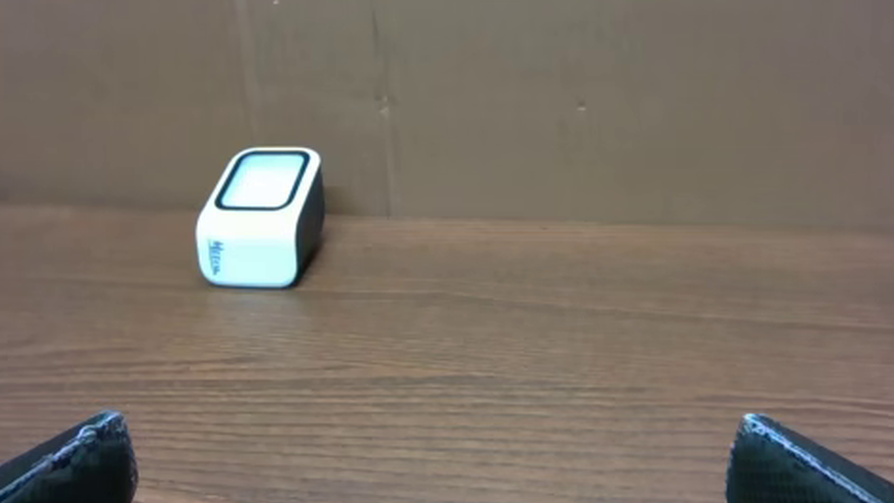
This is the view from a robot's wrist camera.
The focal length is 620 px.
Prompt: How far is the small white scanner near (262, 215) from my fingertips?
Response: 449 millimeters

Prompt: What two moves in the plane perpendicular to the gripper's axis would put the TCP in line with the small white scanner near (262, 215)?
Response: left 142 millimeters and down 141 millimeters

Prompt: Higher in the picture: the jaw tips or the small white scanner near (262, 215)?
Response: the small white scanner near (262, 215)

